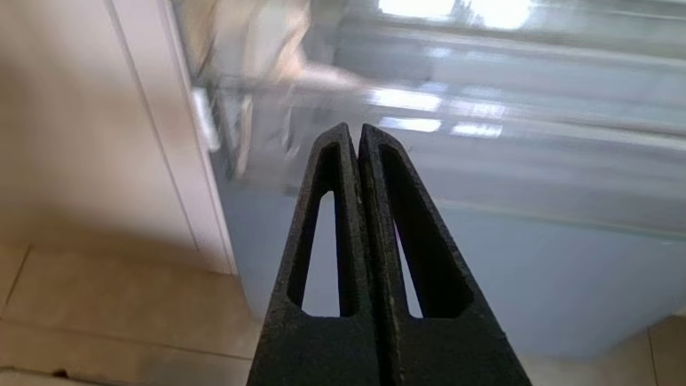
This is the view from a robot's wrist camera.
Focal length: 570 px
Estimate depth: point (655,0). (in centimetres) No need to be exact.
Maybe 42 centimetres.
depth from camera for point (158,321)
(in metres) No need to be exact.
Estimated at 1.06 metres.
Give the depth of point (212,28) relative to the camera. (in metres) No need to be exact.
Looks like 0.49 metres.
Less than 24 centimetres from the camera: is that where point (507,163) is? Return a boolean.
False
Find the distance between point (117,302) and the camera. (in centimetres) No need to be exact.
107 centimetres from the camera.
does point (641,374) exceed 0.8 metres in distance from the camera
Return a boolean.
True
